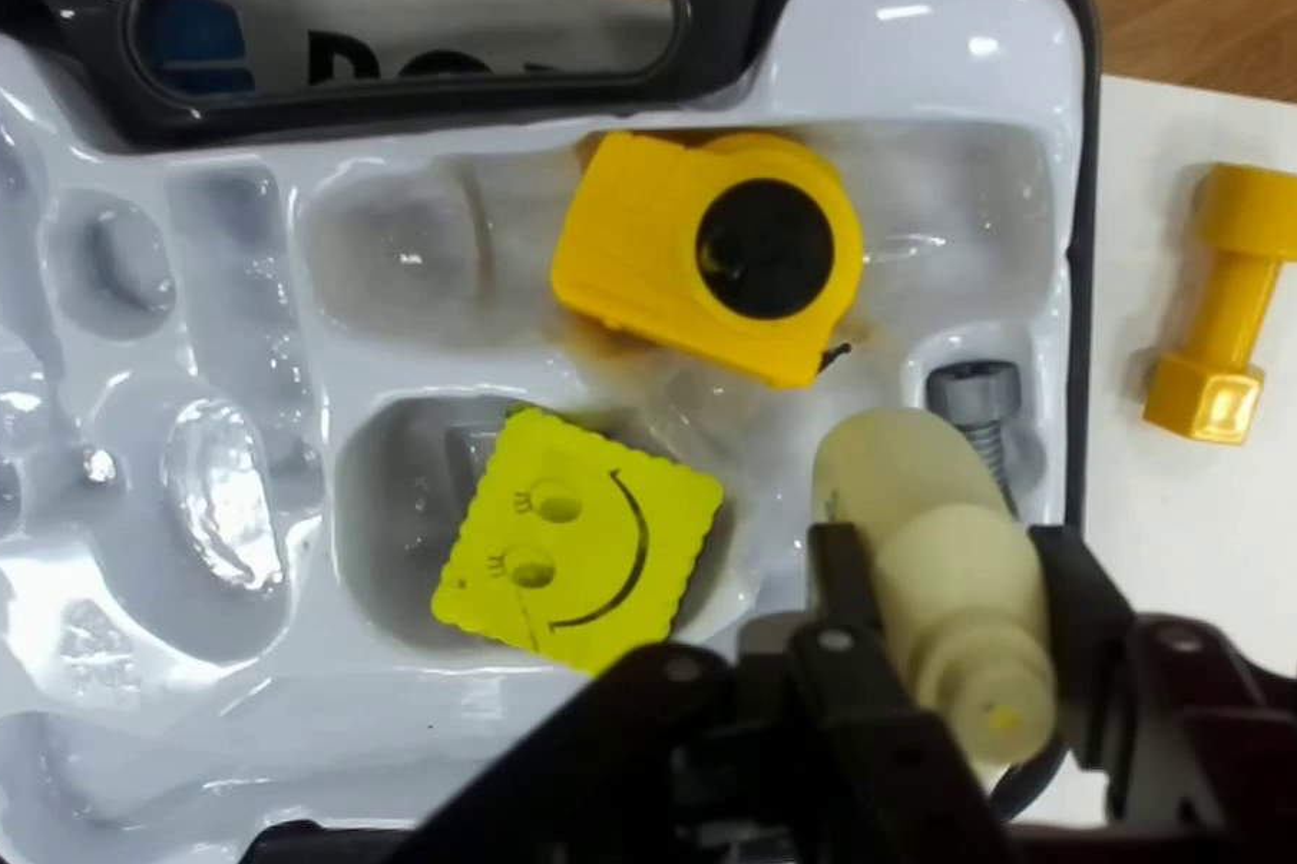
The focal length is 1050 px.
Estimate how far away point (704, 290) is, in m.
0.22
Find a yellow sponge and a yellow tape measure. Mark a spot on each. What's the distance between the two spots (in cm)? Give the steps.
Yellow sponge: at (588, 536), depth: about 22.5 cm
Yellow tape measure: at (688, 234), depth: about 22.1 cm
Gap across the image: about 6.7 cm
Depth gap = 22.5 - 22.1 = 0.4 cm
Distance = sqrt(gap across the image^2 + depth gap^2) = sqrt(6.7^2 + 0.4^2) = 6.7 cm
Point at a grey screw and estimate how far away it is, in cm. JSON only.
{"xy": [973, 391], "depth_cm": 22.8}
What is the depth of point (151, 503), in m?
0.23
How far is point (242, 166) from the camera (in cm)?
20.7
